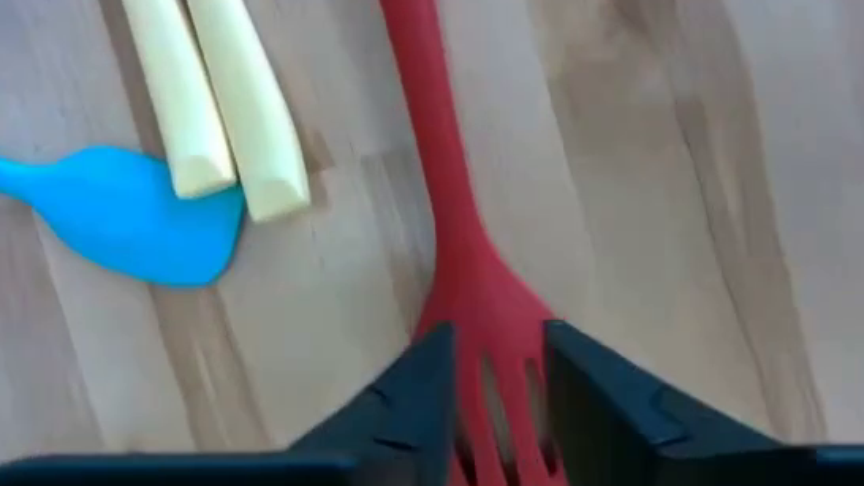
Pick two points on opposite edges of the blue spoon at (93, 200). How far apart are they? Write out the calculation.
Actual size ≈ 3.5 cm
Edges: (77, 250), (112, 147)
Apparent size = √((112 - 77)² + (250 - 147)²) = 109 px
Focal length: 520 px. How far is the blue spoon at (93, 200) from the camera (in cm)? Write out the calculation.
Distance = focal length × actual size / apparent size = 520 × 3.5 / 109 = 16.7 cm
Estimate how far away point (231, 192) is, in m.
0.161
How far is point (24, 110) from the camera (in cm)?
16.8
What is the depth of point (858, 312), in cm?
15.6
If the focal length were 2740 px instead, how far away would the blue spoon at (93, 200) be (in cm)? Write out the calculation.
Distance = focal length × actual size / apparent size = 2740 × 3.5 / 109 = 88.0 cm
